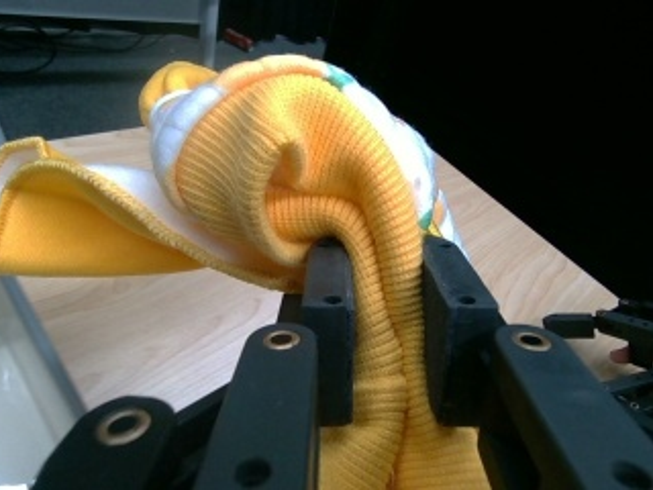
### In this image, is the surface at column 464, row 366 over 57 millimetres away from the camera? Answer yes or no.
Yes.

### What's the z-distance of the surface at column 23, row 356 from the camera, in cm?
About 21.8 centimetres.

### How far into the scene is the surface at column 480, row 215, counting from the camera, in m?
About 0.499 metres.

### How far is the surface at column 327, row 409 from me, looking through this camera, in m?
About 0.077 metres.

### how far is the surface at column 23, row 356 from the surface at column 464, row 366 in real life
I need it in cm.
About 22.6 centimetres.

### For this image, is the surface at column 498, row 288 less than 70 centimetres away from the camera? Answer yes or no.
Yes.

